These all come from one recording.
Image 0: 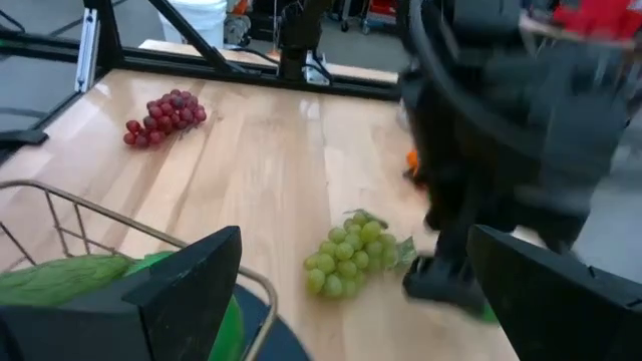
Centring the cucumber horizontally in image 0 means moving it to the right.
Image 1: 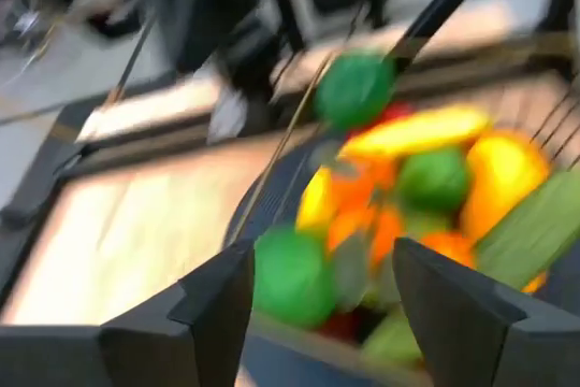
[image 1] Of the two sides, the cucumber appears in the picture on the right.
